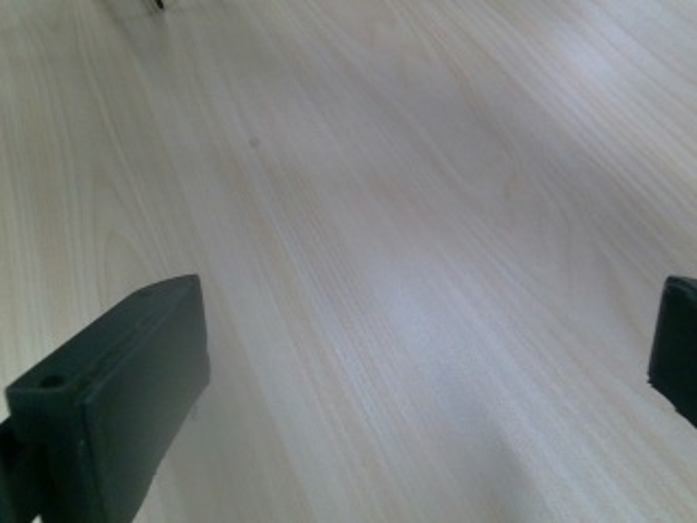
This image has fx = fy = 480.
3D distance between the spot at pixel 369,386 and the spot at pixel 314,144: 5 inches
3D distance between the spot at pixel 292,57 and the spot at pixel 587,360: 9 inches
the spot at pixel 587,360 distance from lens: 7 inches
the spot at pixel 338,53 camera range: 11 inches
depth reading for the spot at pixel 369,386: 7 inches
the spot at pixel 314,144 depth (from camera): 10 inches
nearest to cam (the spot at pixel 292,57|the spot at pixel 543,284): The spot at pixel 543,284
